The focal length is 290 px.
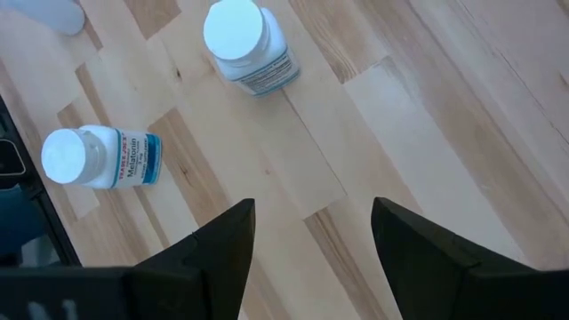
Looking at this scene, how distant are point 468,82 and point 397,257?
0.193 m

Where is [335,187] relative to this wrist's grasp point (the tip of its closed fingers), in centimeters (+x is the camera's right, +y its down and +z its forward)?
(2.8, 0.2, 13.3)

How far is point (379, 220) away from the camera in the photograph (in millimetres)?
99

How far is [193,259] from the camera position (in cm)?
6.1

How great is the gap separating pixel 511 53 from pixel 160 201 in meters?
0.321

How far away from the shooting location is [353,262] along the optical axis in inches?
9.41

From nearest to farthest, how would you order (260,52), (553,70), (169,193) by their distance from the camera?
(260,52), (553,70), (169,193)

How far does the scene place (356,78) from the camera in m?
0.238

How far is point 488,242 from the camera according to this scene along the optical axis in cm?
21.7

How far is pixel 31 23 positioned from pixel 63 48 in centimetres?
5.5

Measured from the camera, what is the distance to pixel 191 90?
27.2cm

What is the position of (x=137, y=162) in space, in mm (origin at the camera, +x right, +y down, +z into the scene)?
(-130, -1, 246)

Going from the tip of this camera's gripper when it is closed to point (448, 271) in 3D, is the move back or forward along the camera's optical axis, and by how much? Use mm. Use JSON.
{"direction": "back", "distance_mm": 46}

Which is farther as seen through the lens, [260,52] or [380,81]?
[380,81]

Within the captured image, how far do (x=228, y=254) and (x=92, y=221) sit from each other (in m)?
0.297

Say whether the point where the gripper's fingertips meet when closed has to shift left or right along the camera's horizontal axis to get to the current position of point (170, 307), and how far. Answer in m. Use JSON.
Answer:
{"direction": "left", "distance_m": 0.029}

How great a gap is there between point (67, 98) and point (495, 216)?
0.418 meters

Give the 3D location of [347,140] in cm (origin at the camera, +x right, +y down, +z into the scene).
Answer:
(4.8, -1.9, 24.0)

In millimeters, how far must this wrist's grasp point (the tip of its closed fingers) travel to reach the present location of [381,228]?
24

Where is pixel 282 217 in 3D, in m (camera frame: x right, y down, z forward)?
(-0.006, 0.048, 0.252)

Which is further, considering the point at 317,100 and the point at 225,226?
the point at 317,100

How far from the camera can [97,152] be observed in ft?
0.683

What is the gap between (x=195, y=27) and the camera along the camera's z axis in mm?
272

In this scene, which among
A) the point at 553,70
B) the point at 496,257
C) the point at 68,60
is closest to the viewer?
the point at 496,257

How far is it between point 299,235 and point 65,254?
255 millimetres

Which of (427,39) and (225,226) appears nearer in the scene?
(225,226)

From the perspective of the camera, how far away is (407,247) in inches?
3.16
